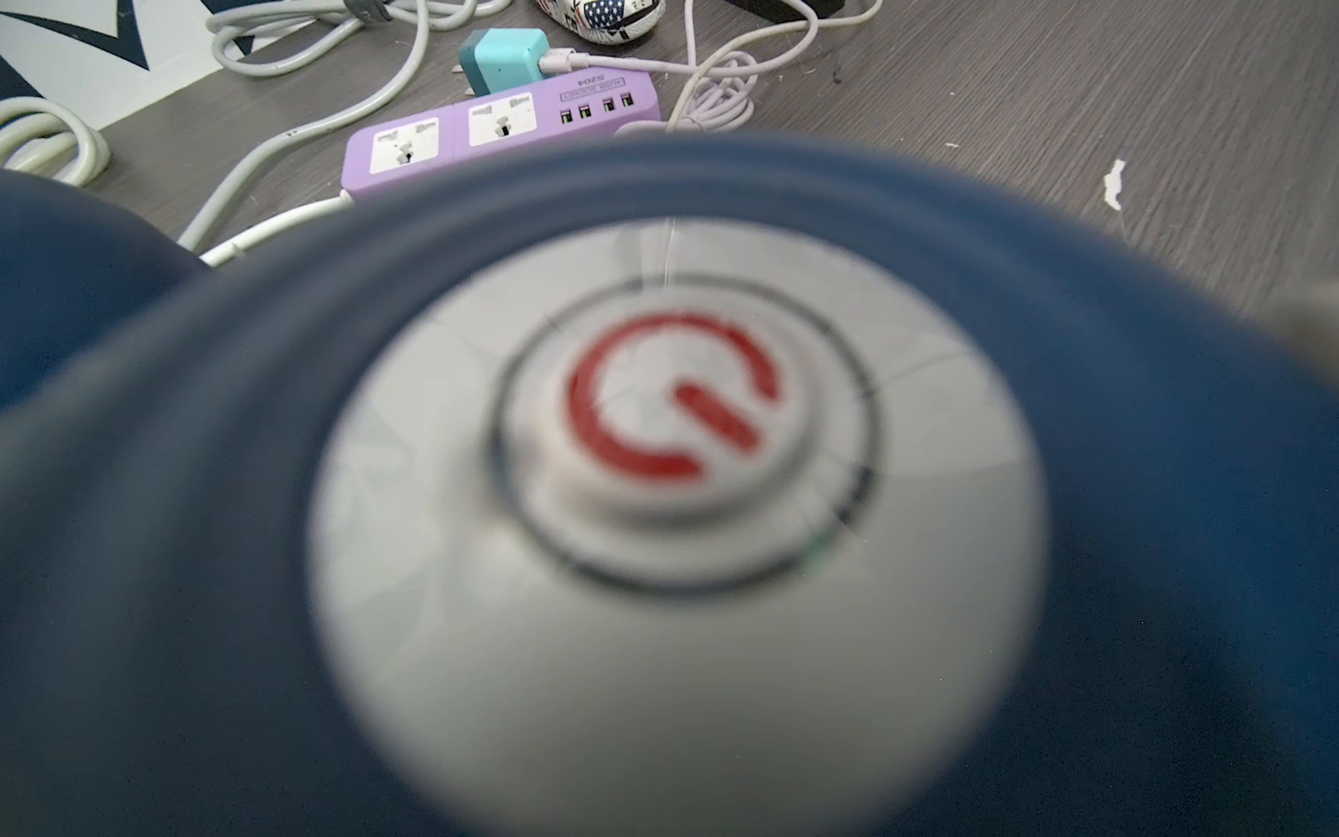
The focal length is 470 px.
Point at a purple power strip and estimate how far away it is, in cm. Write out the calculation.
Pixel: (583, 102)
Endpoints: (344, 165), (653, 88)
Size in the image = √((653 - 344)² + (165 - 88)²) = 318 px
Actual size ≈ 15.2 cm
Depth = focal length × actual size / size in the image = 470 × 15.2 / 318 = 22.5 cm
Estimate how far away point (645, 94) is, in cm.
23.0
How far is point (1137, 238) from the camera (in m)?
0.20
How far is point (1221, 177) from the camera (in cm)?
21.2
